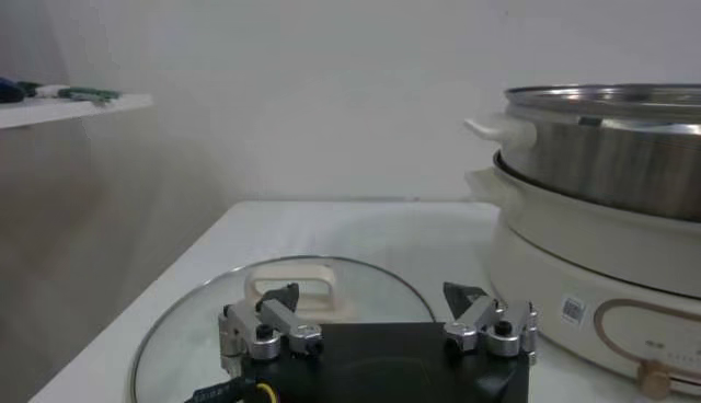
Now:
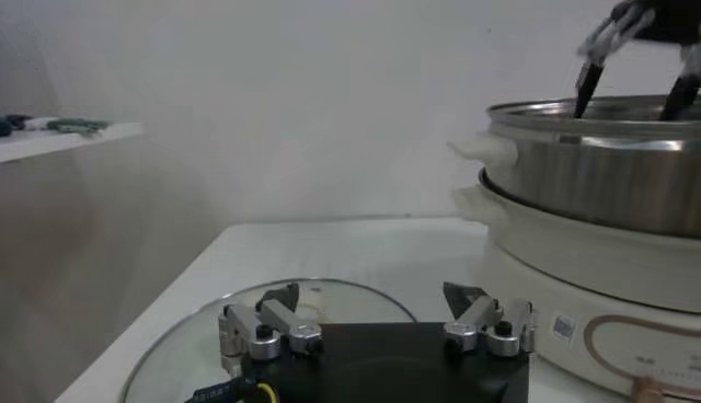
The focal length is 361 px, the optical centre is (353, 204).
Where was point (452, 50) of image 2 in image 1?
[469, 31]
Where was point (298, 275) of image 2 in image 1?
[307, 252]
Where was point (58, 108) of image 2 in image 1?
[67, 77]
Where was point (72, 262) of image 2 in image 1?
[80, 233]
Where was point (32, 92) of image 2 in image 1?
[41, 60]
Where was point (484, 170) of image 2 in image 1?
[499, 152]
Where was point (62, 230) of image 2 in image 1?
[71, 201]
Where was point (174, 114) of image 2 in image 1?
[184, 87]
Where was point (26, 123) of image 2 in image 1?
[38, 90]
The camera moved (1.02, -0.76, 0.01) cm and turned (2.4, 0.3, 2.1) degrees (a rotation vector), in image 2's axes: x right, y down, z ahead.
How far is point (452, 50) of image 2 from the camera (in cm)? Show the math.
In image 1: (469, 31)
Lens distortion: small
With the camera's turn undone = (469, 31) rotated by (-2.4, -0.3, -2.1) degrees = (459, 46)
Shift in x = 459 − 452 = 7 px, too small to triangulate
Depth by eye ≈ 59.6 cm
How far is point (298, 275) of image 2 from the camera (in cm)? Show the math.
In image 1: (307, 252)
Lens distortion: small
With the camera's turn undone = (307, 252) rotated by (-2.4, -0.3, -2.1) degrees = (307, 269)
Shift in x = 307 − 298 = 9 px, too small to triangulate
Depth by eye ≈ 50.2 cm
